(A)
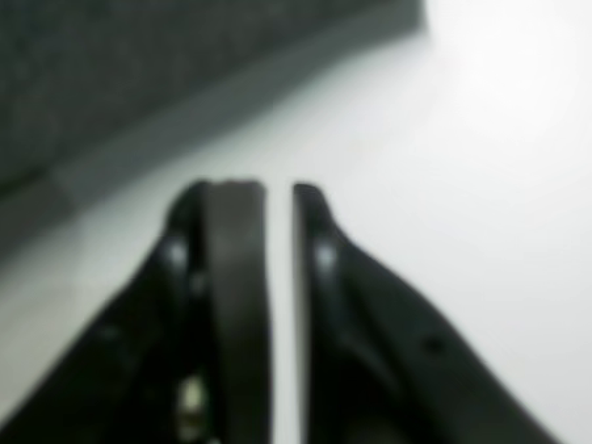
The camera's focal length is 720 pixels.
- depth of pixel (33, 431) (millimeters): 67
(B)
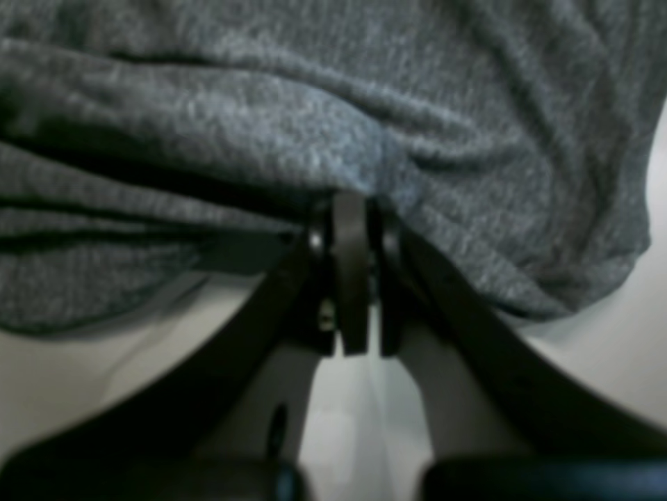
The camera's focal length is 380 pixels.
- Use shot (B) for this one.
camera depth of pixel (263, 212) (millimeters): 134
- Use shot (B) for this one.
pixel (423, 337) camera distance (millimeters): 79
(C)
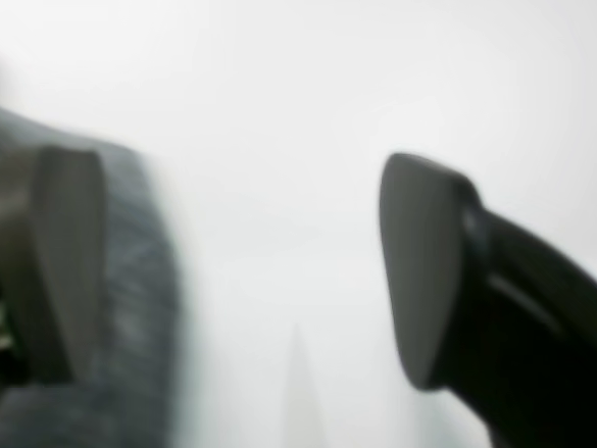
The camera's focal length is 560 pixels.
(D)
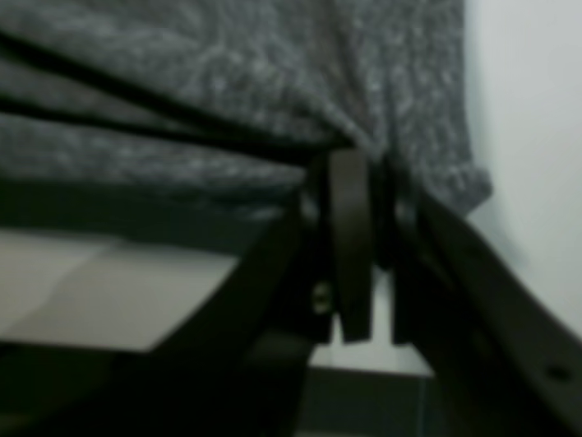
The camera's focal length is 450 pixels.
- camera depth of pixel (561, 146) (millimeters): 138
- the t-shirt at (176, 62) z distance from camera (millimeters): 127
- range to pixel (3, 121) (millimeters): 135
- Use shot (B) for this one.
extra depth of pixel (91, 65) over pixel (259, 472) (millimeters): 84
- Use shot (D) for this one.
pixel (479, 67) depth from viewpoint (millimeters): 136
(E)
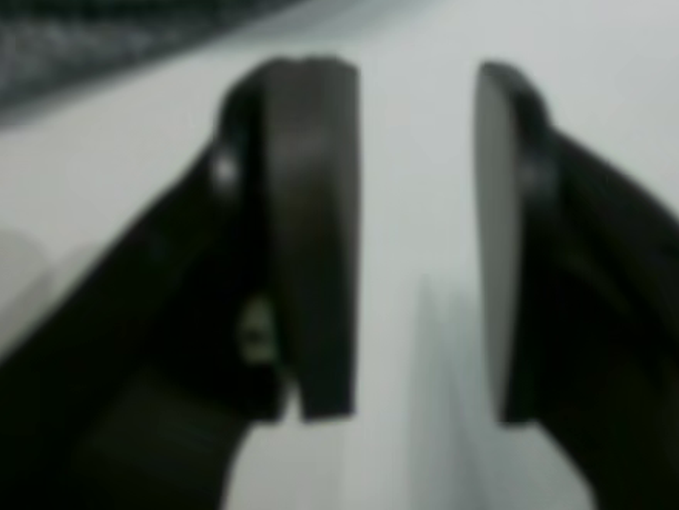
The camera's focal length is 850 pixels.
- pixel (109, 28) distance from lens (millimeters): 148
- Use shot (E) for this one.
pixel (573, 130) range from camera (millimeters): 179
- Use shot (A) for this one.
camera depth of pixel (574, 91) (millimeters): 183
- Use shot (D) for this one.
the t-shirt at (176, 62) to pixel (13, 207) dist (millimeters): 61
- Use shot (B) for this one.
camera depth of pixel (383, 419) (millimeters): 169
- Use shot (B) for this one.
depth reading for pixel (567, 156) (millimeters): 170
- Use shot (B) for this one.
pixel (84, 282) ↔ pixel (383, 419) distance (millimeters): 128
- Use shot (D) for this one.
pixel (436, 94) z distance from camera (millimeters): 123
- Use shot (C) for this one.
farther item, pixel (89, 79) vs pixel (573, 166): pixel (573, 166)
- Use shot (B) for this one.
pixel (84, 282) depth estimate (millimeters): 134
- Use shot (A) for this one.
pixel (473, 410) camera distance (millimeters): 70
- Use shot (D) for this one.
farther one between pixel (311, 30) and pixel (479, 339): pixel (311, 30)
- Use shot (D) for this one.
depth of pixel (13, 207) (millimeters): 140
